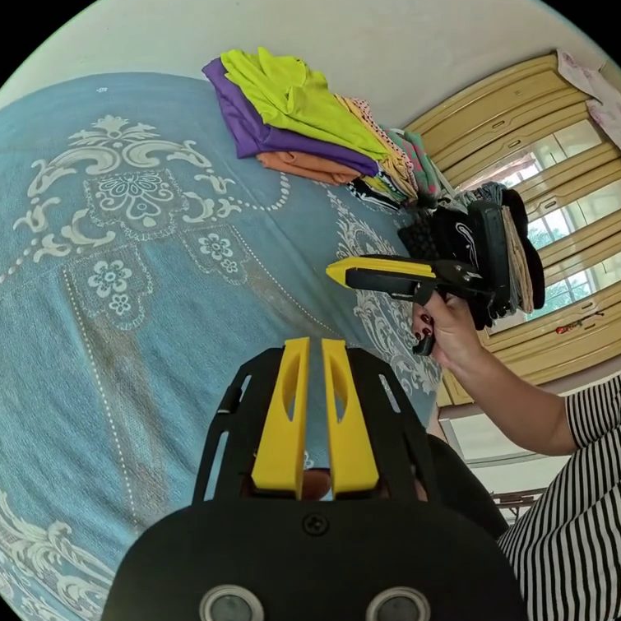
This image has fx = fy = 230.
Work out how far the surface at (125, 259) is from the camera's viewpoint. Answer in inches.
~7.2 inches.

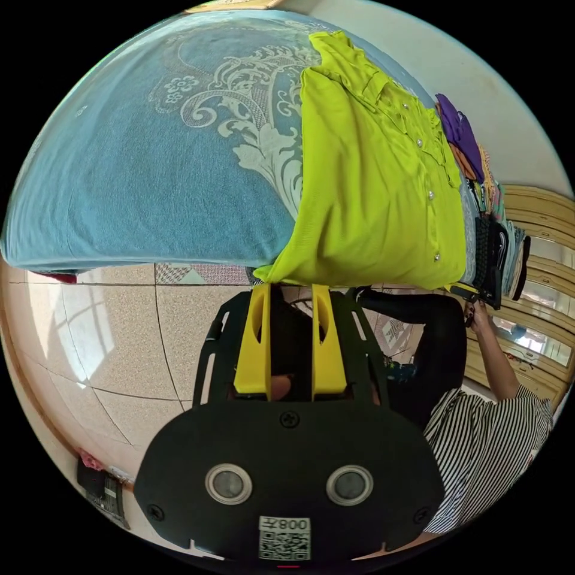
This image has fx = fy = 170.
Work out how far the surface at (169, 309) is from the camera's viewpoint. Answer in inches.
~26.1 inches.

